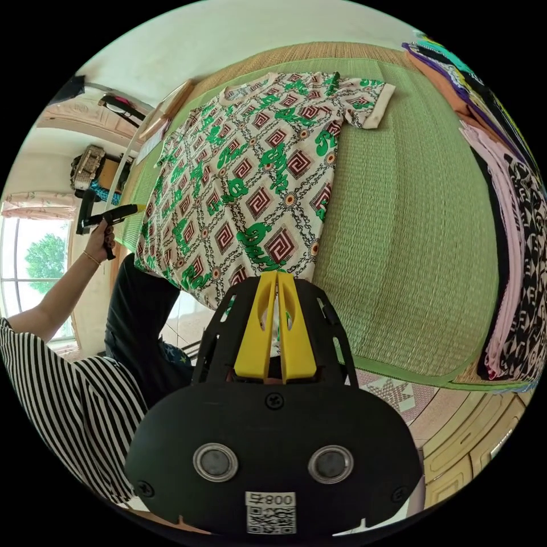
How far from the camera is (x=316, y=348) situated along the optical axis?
68 millimetres

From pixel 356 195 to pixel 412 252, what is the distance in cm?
11.3

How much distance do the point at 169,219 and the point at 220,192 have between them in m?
0.21

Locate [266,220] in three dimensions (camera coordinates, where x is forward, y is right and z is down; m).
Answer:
(0.255, -0.015, -0.096)

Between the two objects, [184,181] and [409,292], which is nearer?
[409,292]

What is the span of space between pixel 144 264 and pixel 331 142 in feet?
2.02

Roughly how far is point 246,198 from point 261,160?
0.09 m

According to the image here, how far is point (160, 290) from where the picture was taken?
53.6 centimetres

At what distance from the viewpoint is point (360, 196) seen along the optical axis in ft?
0.64

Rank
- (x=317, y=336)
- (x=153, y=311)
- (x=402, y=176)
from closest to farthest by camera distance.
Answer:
(x=317, y=336) < (x=402, y=176) < (x=153, y=311)

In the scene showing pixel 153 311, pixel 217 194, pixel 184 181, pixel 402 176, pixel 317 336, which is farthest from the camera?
pixel 153 311

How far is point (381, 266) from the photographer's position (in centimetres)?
18.0

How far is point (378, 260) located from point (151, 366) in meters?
0.63

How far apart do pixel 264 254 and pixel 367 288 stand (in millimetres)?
159

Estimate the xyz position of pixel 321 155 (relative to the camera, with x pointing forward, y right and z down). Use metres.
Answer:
(0.214, 0.076, -0.204)

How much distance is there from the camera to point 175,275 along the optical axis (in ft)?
1.13

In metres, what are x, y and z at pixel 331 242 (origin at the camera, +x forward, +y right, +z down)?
(0.212, 0.078, -0.050)

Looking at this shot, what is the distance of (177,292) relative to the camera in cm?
60.8

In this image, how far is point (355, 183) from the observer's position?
0.646 feet

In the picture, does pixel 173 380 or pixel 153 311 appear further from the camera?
pixel 153 311

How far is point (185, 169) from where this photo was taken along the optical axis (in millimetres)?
380

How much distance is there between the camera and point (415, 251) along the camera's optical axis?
6.50 inches

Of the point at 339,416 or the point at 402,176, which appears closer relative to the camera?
the point at 339,416
